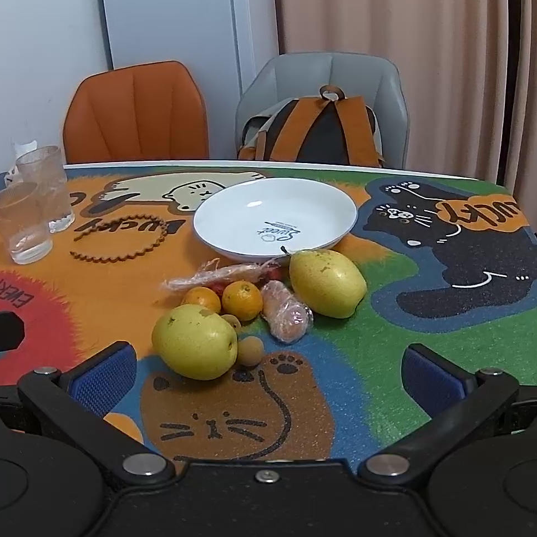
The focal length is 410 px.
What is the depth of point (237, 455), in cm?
28.3
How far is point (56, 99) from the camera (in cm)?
114.2
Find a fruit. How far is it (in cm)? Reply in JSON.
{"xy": [192, 339], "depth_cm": 32.3}
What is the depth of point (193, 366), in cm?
32.3
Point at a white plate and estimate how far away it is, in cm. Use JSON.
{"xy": [253, 218], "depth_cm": 57.1}
